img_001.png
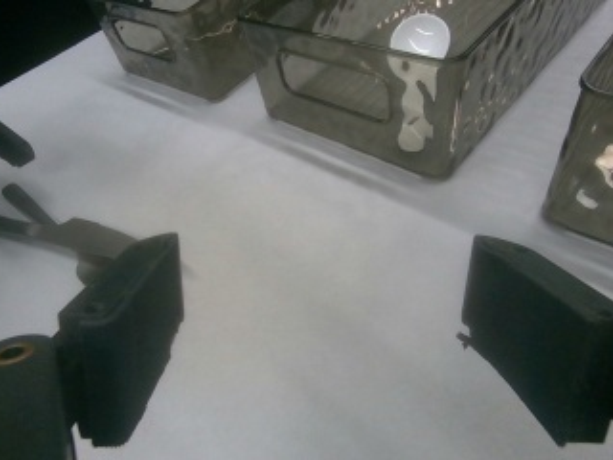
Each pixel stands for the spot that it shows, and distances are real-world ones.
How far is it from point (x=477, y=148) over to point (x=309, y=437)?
19.3 centimeters
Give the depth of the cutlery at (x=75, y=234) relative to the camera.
25.7 centimeters
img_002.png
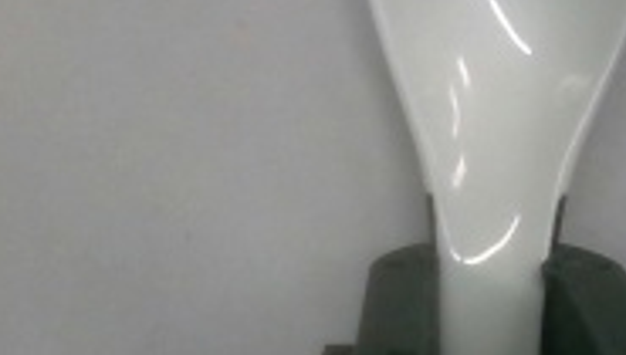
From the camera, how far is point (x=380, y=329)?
7.5 centimeters
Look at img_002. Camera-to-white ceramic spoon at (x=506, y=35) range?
8.8 centimeters
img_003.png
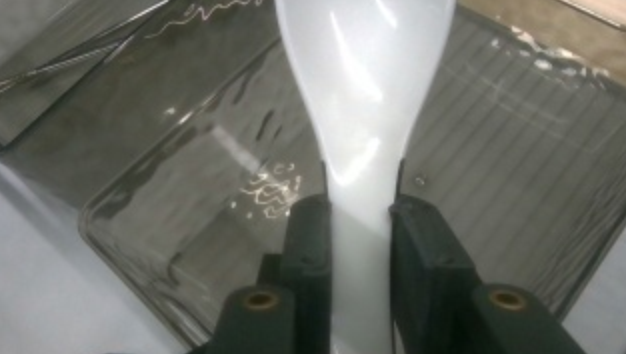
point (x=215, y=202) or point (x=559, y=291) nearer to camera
Point (x=559, y=291)
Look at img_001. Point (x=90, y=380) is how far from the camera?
6.4 centimeters
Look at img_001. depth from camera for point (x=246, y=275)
22.8 centimeters
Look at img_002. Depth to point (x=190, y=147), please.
12.2 centimeters
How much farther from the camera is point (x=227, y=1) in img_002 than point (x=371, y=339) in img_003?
4.3 centimeters
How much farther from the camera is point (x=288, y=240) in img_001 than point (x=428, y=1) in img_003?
14.9 centimeters
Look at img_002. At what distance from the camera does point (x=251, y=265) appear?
11.7 centimeters
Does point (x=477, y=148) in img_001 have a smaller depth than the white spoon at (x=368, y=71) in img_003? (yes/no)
No
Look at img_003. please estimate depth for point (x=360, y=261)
8.3 centimeters
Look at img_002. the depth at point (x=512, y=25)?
8.9 centimeters
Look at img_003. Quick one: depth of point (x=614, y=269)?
21.0 centimeters
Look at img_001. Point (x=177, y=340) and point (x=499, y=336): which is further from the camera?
Point (x=177, y=340)
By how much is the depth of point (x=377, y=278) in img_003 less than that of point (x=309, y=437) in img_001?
8.7 centimeters
